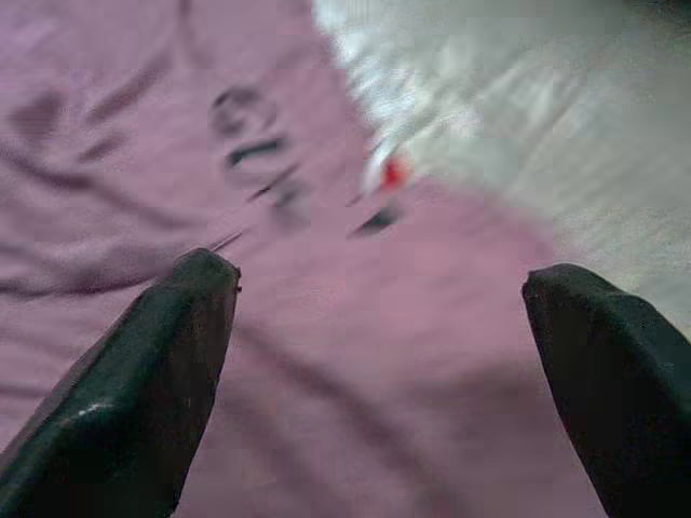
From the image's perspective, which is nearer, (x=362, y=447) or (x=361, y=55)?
(x=362, y=447)

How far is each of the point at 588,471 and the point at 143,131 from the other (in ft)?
0.886

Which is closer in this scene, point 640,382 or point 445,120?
point 640,382

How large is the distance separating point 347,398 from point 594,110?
0.543m

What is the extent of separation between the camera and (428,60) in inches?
21.60

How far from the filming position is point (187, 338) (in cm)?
7.2

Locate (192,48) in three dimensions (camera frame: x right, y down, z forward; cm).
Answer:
(-12.3, -17.0, 35.8)

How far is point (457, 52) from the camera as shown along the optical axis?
568 millimetres

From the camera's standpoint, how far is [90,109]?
0.264 metres

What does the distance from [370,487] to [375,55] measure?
1.592ft

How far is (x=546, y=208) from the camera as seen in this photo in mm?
363

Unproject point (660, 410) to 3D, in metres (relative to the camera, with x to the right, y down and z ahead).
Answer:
(0.043, 0.021, 0.060)

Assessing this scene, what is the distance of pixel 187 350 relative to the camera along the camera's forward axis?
72 mm

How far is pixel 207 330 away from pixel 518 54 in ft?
2.077

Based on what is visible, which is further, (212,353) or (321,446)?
(321,446)

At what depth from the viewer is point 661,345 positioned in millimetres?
65

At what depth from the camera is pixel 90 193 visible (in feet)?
0.756
